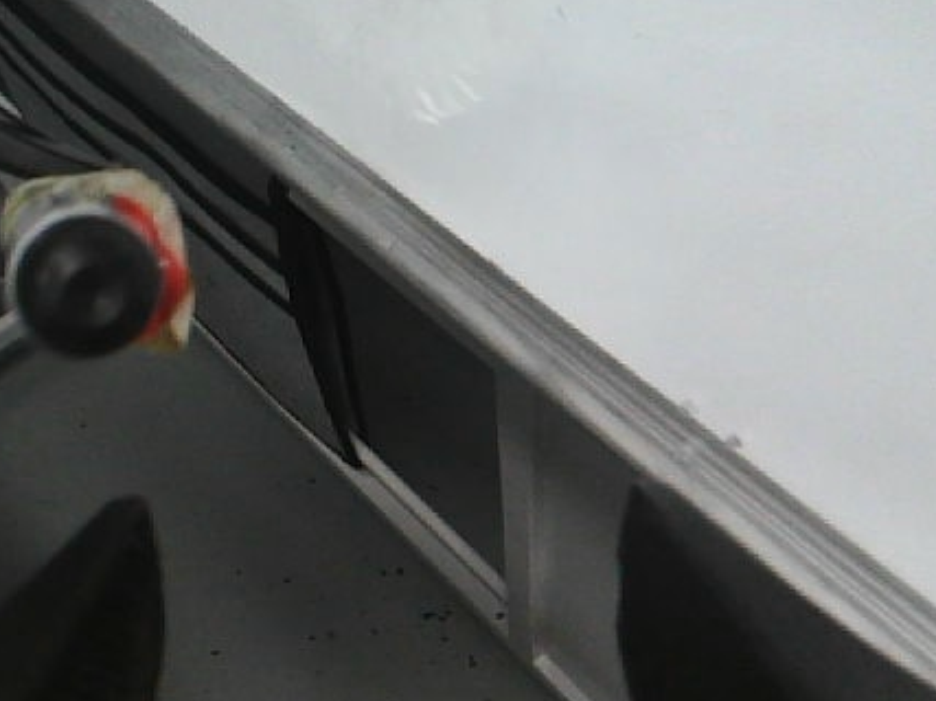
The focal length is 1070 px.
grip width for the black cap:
1.9cm.
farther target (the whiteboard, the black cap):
The whiteboard.
